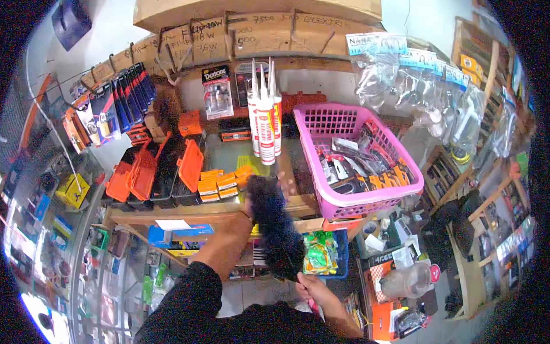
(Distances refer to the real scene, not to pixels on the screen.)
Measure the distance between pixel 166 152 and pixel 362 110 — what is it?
2.404 feet

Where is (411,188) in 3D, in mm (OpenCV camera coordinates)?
(351, 40, 358)

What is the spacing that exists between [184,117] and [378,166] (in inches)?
27.56

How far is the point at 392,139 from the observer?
19.23 inches

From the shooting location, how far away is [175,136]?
22.13 inches

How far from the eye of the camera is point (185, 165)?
412mm

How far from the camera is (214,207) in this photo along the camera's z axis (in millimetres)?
505

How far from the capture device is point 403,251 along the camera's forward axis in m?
0.670

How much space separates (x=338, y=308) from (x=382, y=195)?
12.01 inches

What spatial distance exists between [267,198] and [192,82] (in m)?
0.827

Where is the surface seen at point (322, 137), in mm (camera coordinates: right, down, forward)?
(182, -135, 666)

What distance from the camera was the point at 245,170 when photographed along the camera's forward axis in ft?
1.730

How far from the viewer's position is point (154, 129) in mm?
549

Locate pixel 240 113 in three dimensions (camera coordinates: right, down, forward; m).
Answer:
(-0.126, -0.216, 0.626)

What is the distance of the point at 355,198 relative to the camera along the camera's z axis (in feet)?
1.155

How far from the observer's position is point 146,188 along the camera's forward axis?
0.425 m
